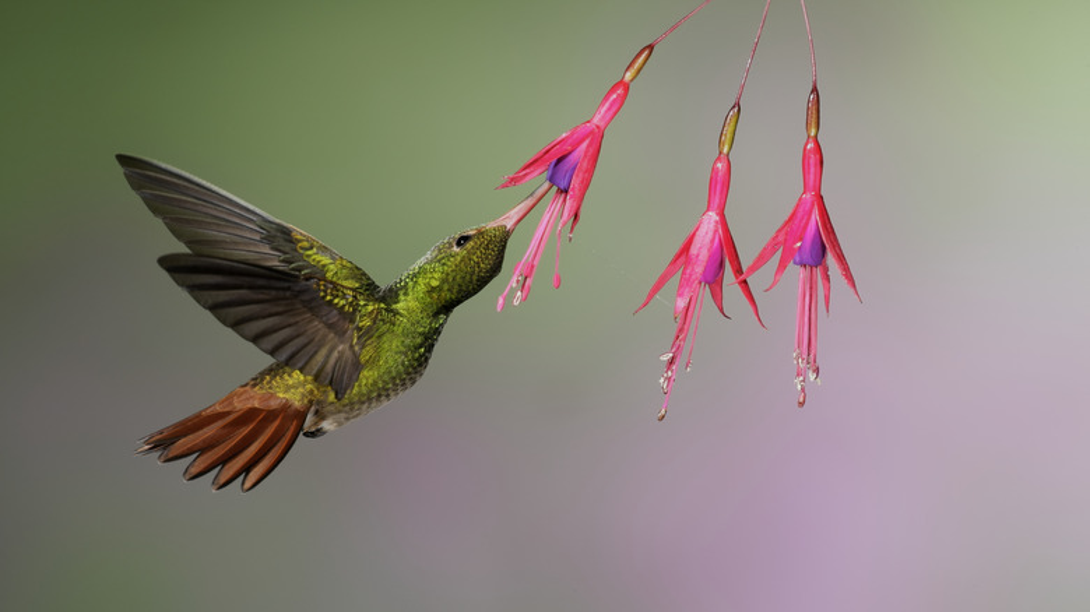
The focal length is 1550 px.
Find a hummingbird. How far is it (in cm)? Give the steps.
Location: (302, 319)
Endpoints: (222, 323), (499, 268)
Size in the image = sqrt((499 - 222)^2 + (323 - 268)^2) = 282 px
Physical size ≈ 5.8 cm
Distance = focal length * physical size / size in the image = 1550 * 5.8 / 282 = 31.9 cm
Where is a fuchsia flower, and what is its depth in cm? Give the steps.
Location: (808, 253)
Endpoints: (800, 407), (814, 85)
Size in the image = sqrt((814 - 800)^2 + (407 - 85)^2) = 322 px
Physical size ≈ 6.5 cm
Distance = focal length * physical size / size in the image = 1550 * 6.5 / 322 = 31.3 cm
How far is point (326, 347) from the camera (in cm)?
32.2
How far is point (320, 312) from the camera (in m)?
0.320
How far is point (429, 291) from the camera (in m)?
0.316
